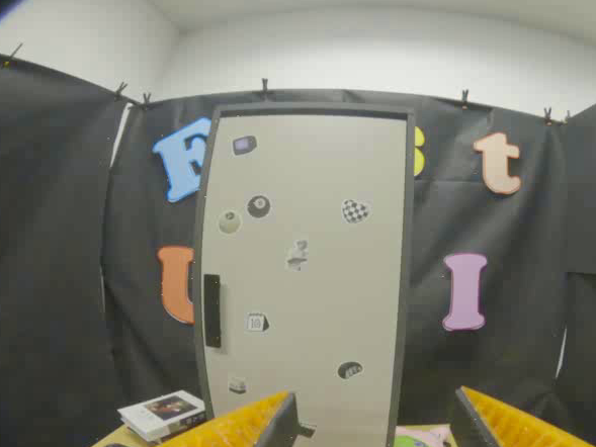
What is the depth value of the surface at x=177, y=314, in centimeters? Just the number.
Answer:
110.5
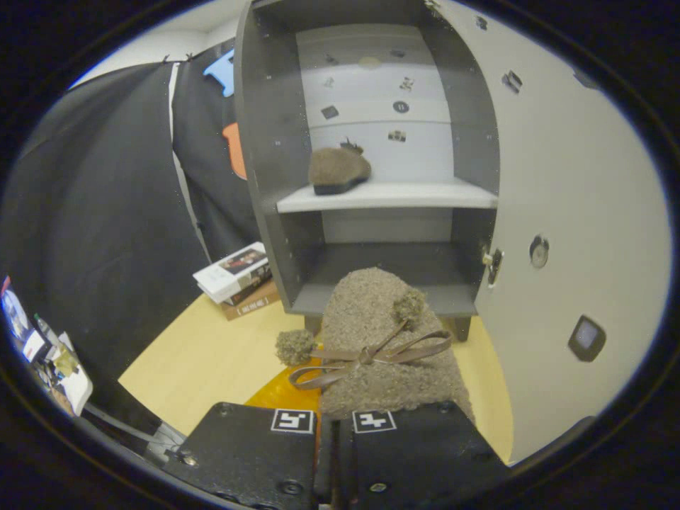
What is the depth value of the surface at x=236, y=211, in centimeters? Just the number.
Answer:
84.9
